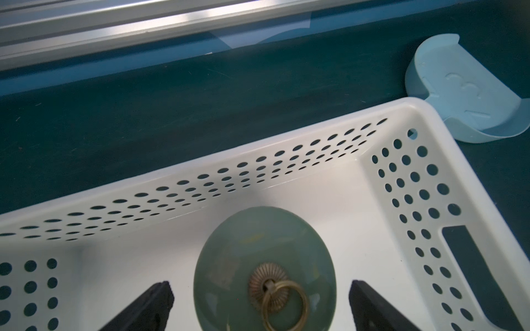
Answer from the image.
(1) Fingertips to the basket located at column 89, row 246: how far, in cm? Number only.
Solution: 18.6
